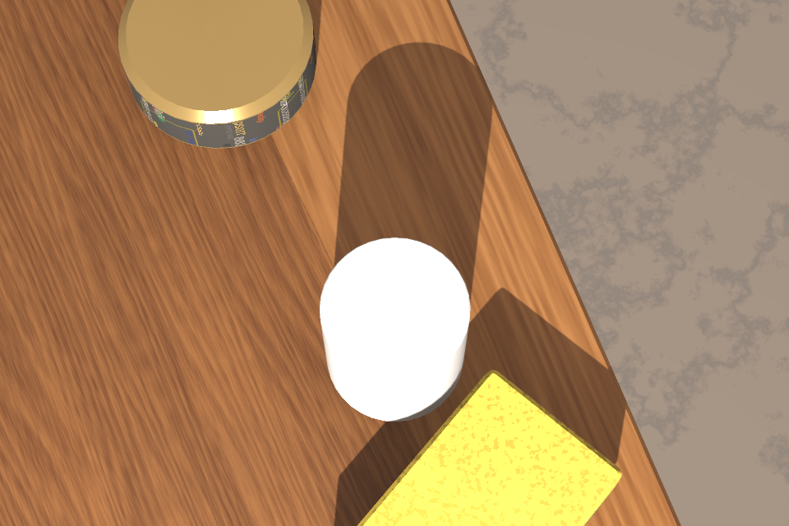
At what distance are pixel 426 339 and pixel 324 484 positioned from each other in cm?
9.0

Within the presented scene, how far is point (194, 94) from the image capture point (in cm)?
68.4

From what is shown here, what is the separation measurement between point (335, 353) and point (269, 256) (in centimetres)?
9.7

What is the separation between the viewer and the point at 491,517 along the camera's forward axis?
2.069ft

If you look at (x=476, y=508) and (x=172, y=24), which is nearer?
(x=476, y=508)

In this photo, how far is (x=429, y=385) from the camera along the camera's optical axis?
630 millimetres

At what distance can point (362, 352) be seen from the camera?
61.3 cm

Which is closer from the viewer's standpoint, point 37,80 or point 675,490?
point 37,80

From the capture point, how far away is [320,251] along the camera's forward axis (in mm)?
698

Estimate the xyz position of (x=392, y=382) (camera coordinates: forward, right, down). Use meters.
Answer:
(0.612, -0.001, 0.046)

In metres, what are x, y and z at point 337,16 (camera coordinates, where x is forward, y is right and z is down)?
(0.735, -0.026, -0.113)

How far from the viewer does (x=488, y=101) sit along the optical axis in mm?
721

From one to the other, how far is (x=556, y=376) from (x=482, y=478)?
2.65 inches

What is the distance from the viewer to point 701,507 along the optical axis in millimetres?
1451

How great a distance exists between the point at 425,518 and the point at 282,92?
7.56 inches

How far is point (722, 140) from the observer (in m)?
1.569

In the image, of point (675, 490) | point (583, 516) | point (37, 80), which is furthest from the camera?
point (675, 490)
